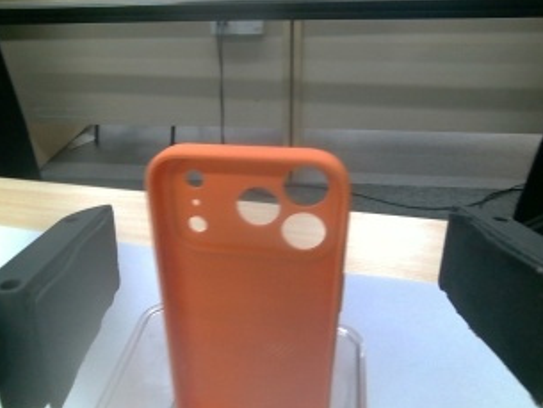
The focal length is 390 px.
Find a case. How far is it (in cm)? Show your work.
Pixel: (250, 280)
Opposite edges: (159, 277), (342, 277)
Size in pixels = 342 - 159 = 183 px
Actual size ≈ 7.5 cm
Depth = focal length × actual size / size in pixels = 390 × 7.5 / 183 = 16.0 cm
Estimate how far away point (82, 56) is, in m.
1.395
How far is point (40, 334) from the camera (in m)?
0.064
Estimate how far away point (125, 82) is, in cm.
142.5
